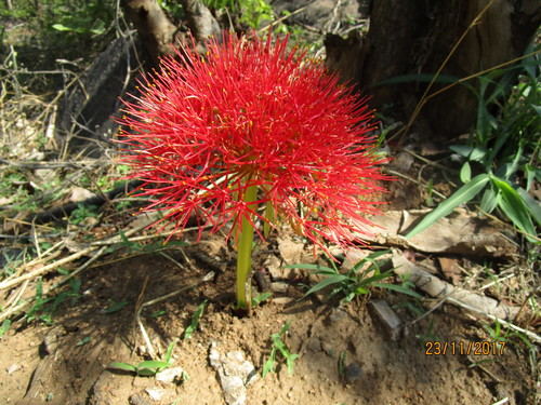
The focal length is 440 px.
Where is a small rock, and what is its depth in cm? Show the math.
Location: (387, 319)
Opposite edges: (375, 301), (399, 337)
Size in pixels = sqrt((399 - 375)^2 + (337 - 301)^2) = 43 px
Actual size ≈ 2.9 cm
Depth = focal length * actual size / size in pixels = 440 * 2.9 / 43 = 29.7 cm
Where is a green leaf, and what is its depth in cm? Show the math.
Location: (451, 203)
Opposite edges: (406, 238), (489, 175)
Size in pixels = sqrt((489 - 406)^2 + (238 - 175)^2) = 104 px
Actual size ≈ 8.3 cm
Depth = focal length * actual size / size in pixels = 440 * 8.3 / 104 = 35.1 cm
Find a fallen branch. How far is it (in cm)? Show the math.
Location: (451, 291)
Opposite edges: (393, 265), (513, 318)
Size in pixels = sqrt((513 - 393)^2 + (318 - 265)^2) = 131 px
Actual size ≈ 9.3 cm
Depth = focal length * actual size / size in pixels = 440 * 9.3 / 131 = 31.2 cm
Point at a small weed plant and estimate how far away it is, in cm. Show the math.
Location: (355, 278)
Opposite edges: (286, 267), (420, 296)
Size in pixels = sqrt((420 - 286)^2 + (296 - 267)^2) = 137 px
Actual size ≈ 9.3 cm
Depth = focal length * actual size / size in pixels = 440 * 9.3 / 137 = 29.9 cm
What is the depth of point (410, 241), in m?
0.351
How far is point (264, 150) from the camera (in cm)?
23.1
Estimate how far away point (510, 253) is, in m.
0.333
